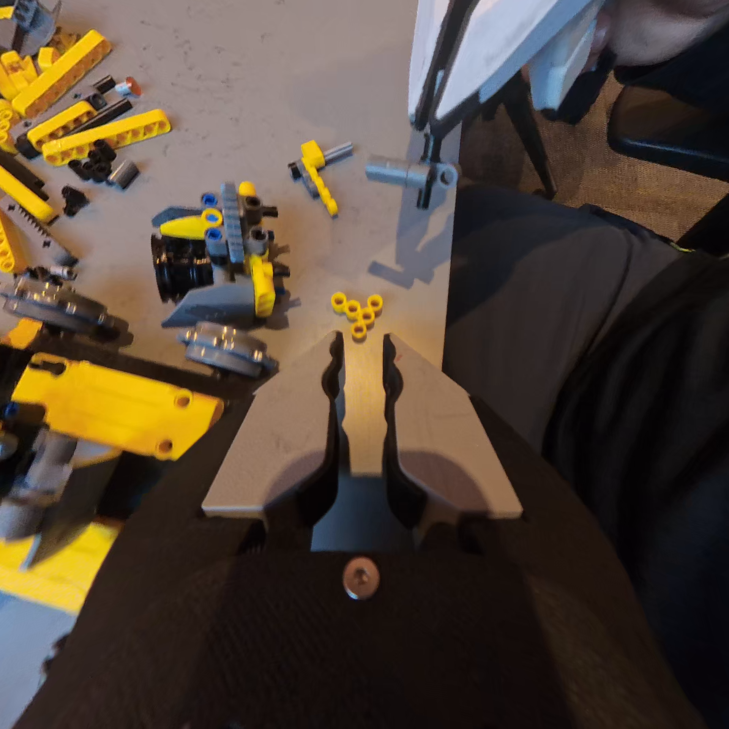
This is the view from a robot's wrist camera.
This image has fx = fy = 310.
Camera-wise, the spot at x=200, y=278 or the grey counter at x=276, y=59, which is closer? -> the spot at x=200, y=278
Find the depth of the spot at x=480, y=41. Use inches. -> about 3.4 in
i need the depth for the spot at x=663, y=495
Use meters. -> about 0.148 m
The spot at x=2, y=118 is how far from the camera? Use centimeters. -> about 17.9 cm
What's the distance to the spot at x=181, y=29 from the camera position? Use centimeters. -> about 20.4 cm
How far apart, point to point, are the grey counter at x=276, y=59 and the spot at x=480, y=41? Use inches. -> about 7.0 in
